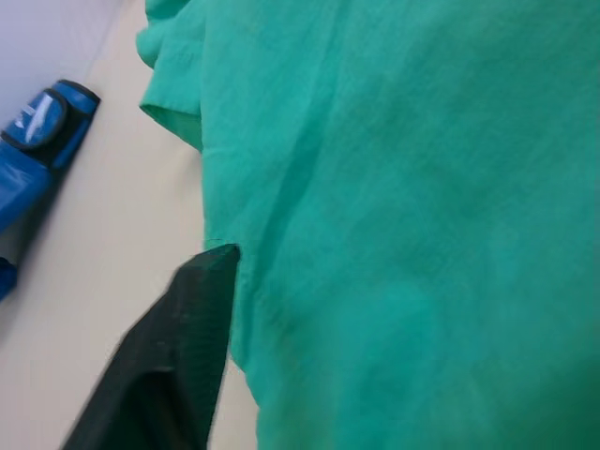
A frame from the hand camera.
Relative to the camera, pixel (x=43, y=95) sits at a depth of 344 mm.
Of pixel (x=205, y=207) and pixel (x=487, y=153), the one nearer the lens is pixel (x=487, y=153).
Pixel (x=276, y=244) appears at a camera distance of 107 mm.
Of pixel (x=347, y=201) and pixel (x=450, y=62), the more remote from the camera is pixel (x=347, y=201).
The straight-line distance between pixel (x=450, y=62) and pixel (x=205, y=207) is 84 mm.
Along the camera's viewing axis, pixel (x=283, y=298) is 104 mm out.
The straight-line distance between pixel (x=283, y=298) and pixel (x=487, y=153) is 63 mm.
